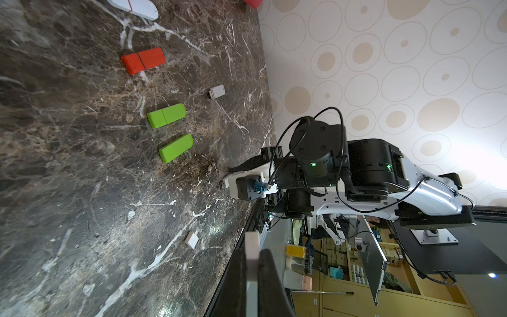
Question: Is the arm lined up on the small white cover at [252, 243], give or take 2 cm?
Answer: yes

